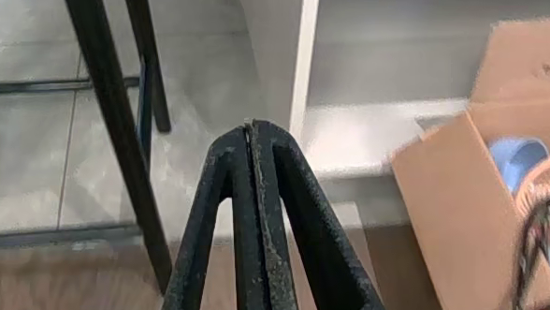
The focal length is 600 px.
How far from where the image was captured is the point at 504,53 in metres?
0.822

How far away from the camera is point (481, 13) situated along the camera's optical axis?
3.907ft

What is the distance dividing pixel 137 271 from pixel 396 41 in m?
0.659

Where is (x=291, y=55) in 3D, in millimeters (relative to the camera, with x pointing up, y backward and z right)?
(132, -808, 19)

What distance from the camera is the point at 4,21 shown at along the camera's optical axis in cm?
140.6

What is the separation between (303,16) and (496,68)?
0.281 meters

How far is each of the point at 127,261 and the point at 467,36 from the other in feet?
2.529

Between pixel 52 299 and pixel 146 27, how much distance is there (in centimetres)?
45.0

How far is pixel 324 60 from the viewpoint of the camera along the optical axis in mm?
1142

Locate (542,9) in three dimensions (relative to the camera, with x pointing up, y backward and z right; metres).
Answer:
(0.274, -1.200, 0.498)

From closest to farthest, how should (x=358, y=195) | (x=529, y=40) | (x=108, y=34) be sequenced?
(x=108, y=34), (x=529, y=40), (x=358, y=195)

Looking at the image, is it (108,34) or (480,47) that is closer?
(108,34)

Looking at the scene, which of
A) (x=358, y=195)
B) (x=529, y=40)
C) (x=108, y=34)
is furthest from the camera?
(x=358, y=195)

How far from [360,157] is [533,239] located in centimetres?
29.9

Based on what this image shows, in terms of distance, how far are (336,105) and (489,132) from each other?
250 millimetres

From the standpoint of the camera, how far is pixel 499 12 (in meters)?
1.191

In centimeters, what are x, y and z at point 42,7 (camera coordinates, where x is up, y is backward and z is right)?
(37.7, -146.6, -59.3)

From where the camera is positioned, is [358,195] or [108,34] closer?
[108,34]

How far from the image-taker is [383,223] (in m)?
1.017

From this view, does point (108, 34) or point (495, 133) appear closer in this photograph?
point (108, 34)

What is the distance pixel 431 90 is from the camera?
3.536 ft

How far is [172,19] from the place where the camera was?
1.450m

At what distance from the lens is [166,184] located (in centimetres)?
104.5
